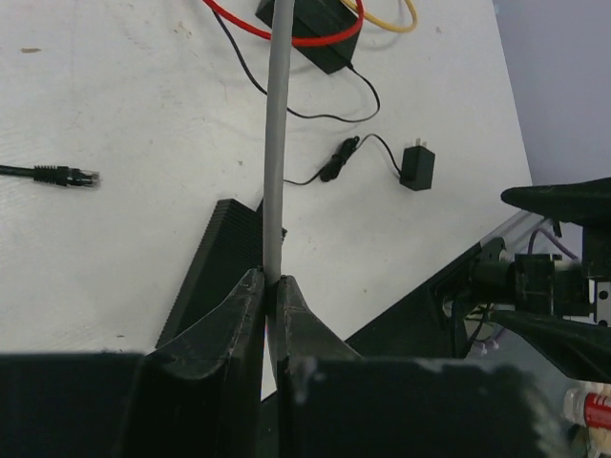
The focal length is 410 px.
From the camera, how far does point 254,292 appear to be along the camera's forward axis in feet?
0.390

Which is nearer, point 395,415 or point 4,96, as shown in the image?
point 395,415

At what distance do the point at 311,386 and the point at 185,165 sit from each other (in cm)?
35.1

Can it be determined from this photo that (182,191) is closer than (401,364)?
No

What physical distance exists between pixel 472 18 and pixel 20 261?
697mm

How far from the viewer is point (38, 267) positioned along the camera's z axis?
0.942 ft

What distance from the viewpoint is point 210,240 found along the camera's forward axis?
35.0 centimetres

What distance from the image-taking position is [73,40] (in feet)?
1.011

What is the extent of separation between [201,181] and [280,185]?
25.6 centimetres

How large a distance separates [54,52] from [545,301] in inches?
22.14

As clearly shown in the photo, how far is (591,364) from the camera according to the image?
0.828ft

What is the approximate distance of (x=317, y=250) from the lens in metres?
0.447

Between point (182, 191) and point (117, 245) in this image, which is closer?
point (117, 245)

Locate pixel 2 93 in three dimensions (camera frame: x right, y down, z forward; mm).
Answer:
(-213, -95, 278)

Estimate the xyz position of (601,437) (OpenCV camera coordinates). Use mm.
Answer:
(579, 408, 822)

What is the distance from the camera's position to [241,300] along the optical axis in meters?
0.112

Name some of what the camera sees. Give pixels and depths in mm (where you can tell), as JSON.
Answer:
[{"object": "wall plug", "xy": [418, 167], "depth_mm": 521}, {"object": "grey cable", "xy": [275, 143]}]

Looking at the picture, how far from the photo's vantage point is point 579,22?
66.2cm
